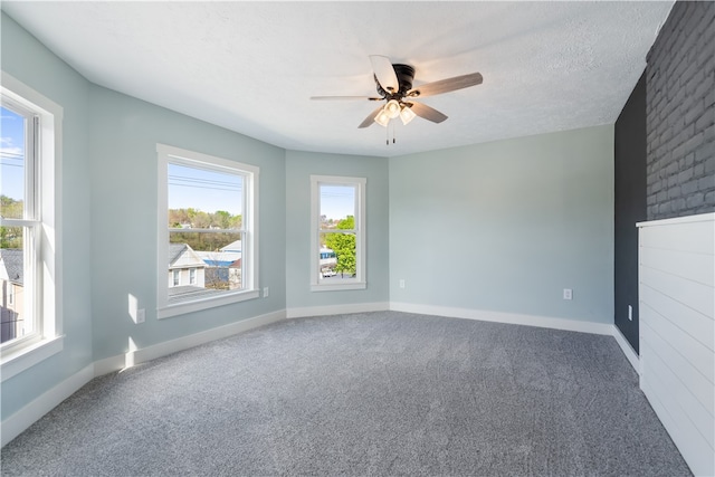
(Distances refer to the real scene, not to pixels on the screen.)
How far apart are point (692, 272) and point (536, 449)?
1192mm

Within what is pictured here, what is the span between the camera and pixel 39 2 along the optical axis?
174 centimetres

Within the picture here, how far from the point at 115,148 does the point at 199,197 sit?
95cm

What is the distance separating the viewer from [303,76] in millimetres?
2527

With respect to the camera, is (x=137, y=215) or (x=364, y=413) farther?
(x=137, y=215)

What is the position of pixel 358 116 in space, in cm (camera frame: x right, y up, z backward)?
(1, 126, -335)

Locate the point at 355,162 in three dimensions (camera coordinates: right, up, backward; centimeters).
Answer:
(-3, 115, -491)

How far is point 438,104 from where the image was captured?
3.04m

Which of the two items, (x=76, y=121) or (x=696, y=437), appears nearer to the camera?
(x=696, y=437)

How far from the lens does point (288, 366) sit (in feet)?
9.46

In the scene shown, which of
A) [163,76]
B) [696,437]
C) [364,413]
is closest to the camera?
[696,437]

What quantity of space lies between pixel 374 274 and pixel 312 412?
298cm

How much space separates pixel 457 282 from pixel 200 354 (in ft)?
10.9

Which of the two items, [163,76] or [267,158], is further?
[267,158]

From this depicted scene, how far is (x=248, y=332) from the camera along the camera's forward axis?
3.94 meters

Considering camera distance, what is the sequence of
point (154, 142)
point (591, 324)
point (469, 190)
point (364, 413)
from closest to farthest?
point (364, 413) < point (154, 142) < point (591, 324) < point (469, 190)

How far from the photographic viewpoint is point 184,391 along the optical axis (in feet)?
7.95

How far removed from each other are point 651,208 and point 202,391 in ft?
11.8

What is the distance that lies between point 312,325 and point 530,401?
104 inches

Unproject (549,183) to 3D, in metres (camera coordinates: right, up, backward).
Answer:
(2.38, 0.68, -4.02)

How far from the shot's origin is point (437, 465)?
164cm

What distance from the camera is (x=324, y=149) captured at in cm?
457

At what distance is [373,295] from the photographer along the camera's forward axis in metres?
5.00
